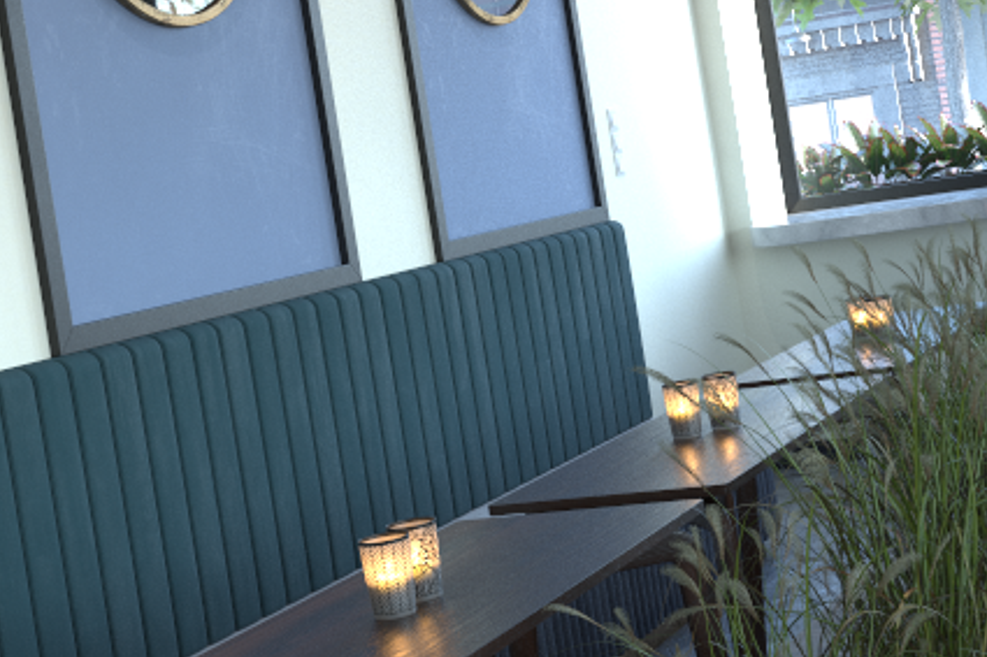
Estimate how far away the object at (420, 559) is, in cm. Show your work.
Edges: (409, 518), (441, 598)
Actual span ≈ 13.4 cm
Span in the image = √((441 − 409)² + (598 − 518)²) = 86 px
Focal length ≈ 2060 px
Depth = focal length × actual span ÷ span in the image = 2060 × 13.4 ÷ 86 = 321.0 cm
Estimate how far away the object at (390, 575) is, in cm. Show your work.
Edges: (382, 533), (398, 619)
Actual span ≈ 13.3 cm
Span in the image = √((398 − 382)² + (619 − 533)²) = 87 px
Depth = focal length × actual span ÷ span in the image = 2060 × 13.3 ÷ 87 = 314.9 cm
